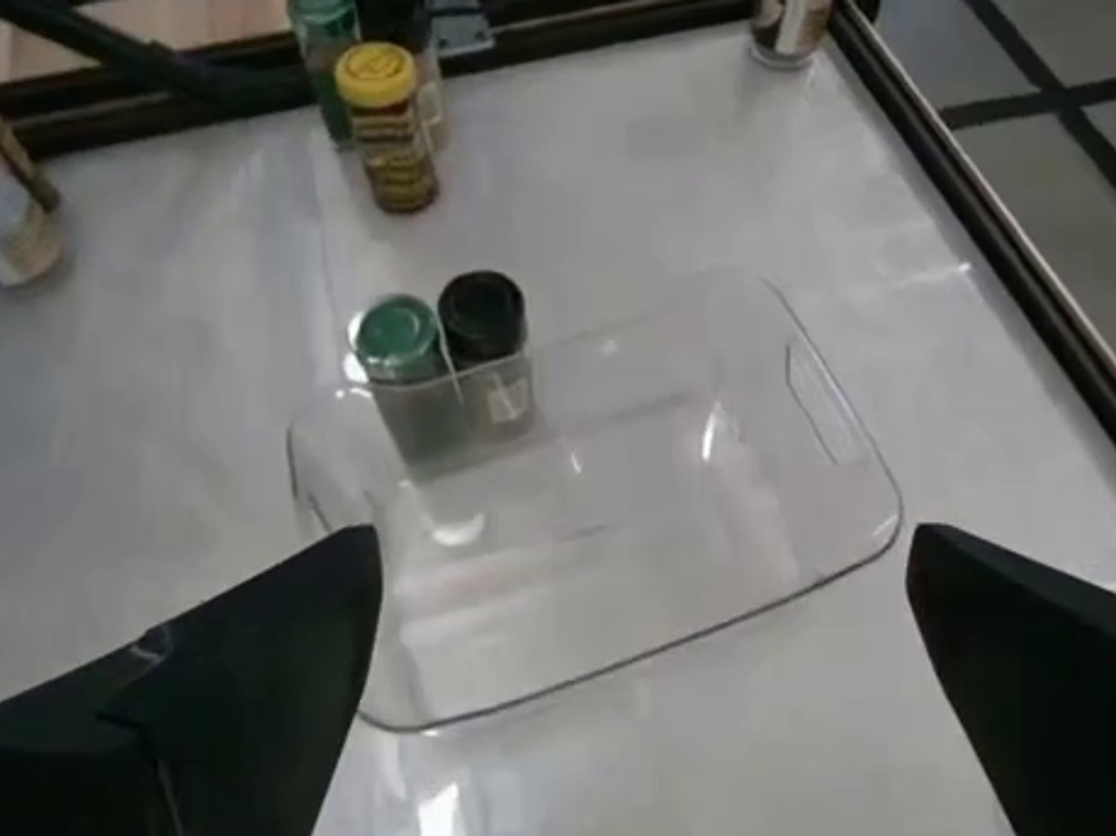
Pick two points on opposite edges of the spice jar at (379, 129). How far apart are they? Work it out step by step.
Real size ≈ 4.5 cm
Edge pixels: (353, 134), (422, 122)
Size in pixels = √((422 - 353)² + (134 - 122)²) = 70 px
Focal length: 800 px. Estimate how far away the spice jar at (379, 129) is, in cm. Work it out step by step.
Distance = focal length · real size / size in pixels = 800 · 4.5 / 70 = 51.4 cm
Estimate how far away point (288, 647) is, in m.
0.077
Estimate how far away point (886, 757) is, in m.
0.400
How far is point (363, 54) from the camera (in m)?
0.489
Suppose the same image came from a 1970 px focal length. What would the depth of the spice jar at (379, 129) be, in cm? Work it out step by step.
Distance = focal length · real size / size in pixels = 1970 · 4.5 / 70 = 126.6 cm
